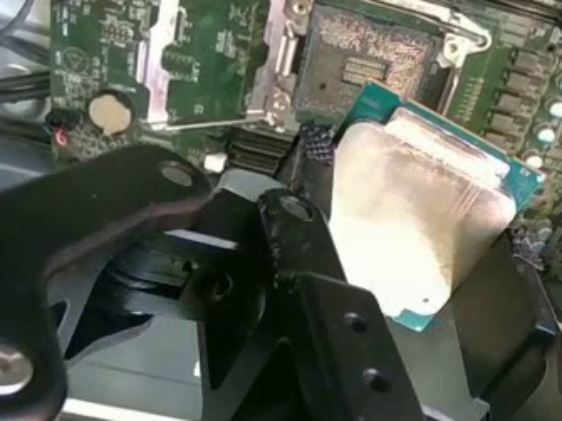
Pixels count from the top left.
Q: Is it the case that the point at (230, 358) is closer to the camera than the point at (452, 212)?
A: Yes
B: No
A: A: Yes
Q: Find how much deeper the point at (178, 279) is than the point at (27, 388) in this image.
A: 2.6 centimeters
B: 1.6 centimeters
C: 4.3 centimeters
A: C: 4.3 centimeters
Q: From the viewpoint of this shot, is the point at (254, 396) under 4 centimeters away?
A: No
B: Yes
A: A: No
Q: Of the point at (453, 52) and the point at (29, 249), which is a longer way from the camera?
A: the point at (453, 52)
B: the point at (29, 249)
A: A: the point at (453, 52)
Q: How far apart, point to point, are the point at (453, 52) and the point at (29, 249)?
A: 25.0 centimeters
B: 5.4 centimeters
C: 2.5 centimeters
D: 11.6 centimeters
A: A: 25.0 centimeters
